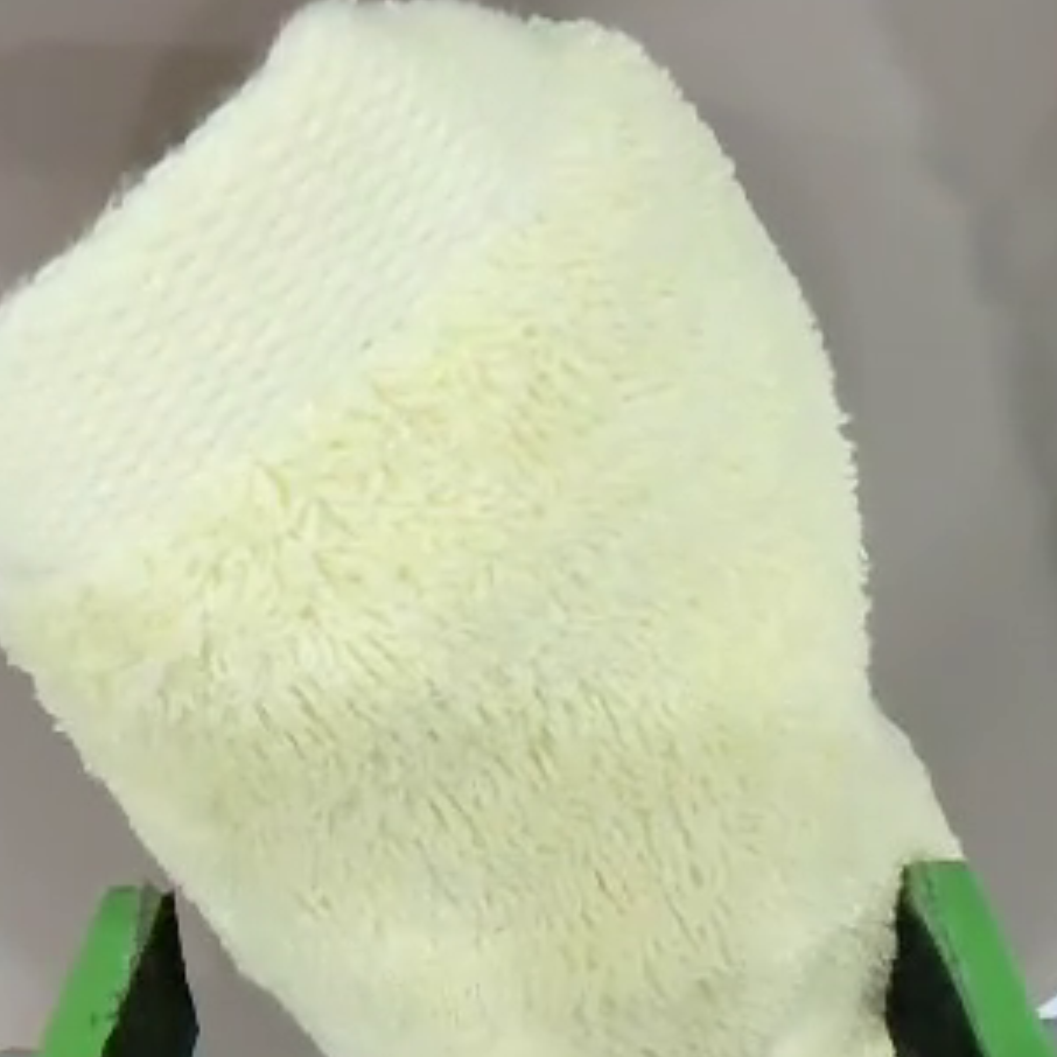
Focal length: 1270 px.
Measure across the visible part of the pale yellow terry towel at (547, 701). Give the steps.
Actual size ≈ 7.8 cm
Endpoints: (226, 939), (848, 479)
Size in pixels = √((848 - 226)² + (939 - 479)²) = 774 px
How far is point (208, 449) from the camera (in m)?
0.100
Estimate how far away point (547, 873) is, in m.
0.119
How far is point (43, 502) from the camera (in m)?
0.101
